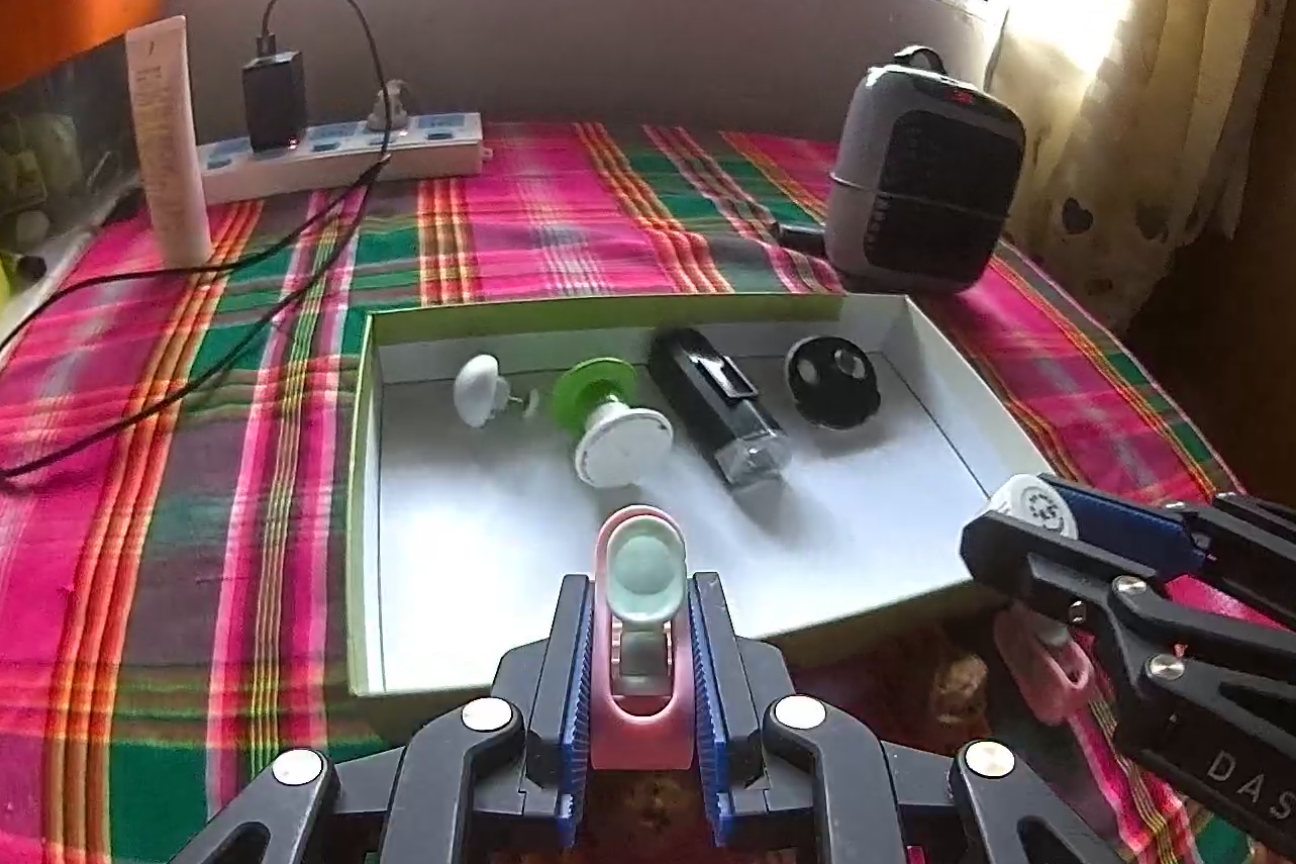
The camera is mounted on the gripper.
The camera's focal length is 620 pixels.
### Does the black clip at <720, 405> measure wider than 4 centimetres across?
no

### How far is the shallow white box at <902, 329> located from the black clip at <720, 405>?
about 12.2 centimetres

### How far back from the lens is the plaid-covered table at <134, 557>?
about 16.2 centimetres

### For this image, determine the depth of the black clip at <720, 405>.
about 22.2 centimetres

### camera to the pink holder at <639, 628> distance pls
about 10.5 centimetres

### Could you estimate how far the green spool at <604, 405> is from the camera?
about 20.3 centimetres

